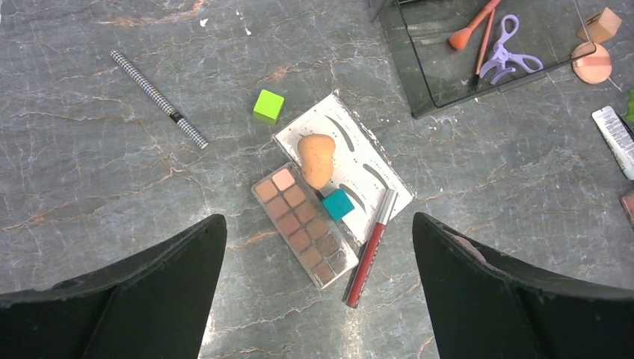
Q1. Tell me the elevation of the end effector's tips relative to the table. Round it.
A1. The fingertips are 20 centimetres off the table.

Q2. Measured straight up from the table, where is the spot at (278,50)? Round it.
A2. The spot at (278,50) is 0 centimetres above the table.

